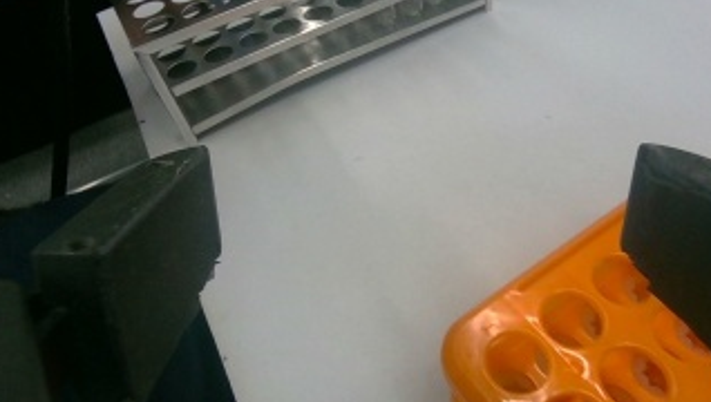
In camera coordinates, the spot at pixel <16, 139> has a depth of 134 centimetres.
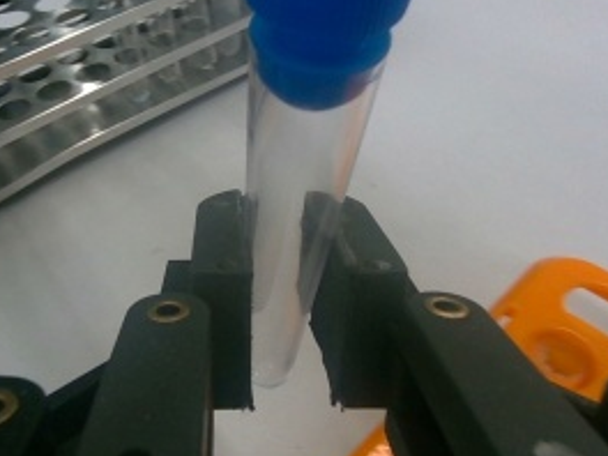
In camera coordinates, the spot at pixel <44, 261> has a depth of 23 centimetres.
